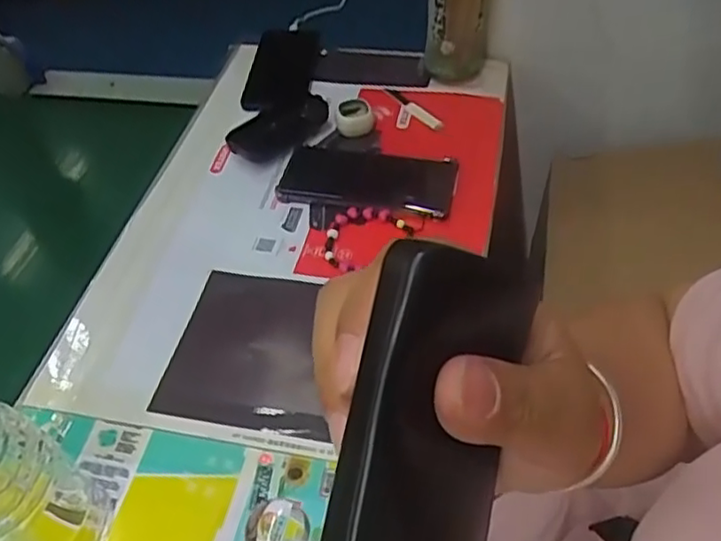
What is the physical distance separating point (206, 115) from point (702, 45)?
593 mm

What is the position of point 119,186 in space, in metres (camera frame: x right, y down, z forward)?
(-0.380, -0.132, 1.026)

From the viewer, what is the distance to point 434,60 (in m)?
0.727

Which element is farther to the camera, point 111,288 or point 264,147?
point 264,147

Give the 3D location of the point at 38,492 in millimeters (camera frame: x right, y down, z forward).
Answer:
(-179, 123, 360)

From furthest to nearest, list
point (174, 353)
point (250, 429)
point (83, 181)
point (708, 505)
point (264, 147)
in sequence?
point (83, 181) → point (264, 147) → point (174, 353) → point (250, 429) → point (708, 505)

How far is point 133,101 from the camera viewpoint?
85.6cm

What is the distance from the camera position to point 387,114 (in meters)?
0.691

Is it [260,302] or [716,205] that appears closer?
[260,302]

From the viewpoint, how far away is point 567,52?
66.6cm

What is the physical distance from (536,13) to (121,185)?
0.716 metres

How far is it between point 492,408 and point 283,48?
0.710m

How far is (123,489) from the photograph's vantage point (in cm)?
44.9

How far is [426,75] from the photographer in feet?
2.417

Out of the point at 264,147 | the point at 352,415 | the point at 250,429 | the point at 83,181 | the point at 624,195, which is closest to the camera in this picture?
the point at 352,415

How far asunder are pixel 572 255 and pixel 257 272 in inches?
22.41

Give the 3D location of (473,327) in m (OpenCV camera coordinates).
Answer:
(0.030, 0.015, 0.175)

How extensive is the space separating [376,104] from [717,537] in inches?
21.10

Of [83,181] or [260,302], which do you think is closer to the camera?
[260,302]

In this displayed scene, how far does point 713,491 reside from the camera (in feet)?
0.919

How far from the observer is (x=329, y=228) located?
0.585m

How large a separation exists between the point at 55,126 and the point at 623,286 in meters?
0.882

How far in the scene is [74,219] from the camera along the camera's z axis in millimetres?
1041
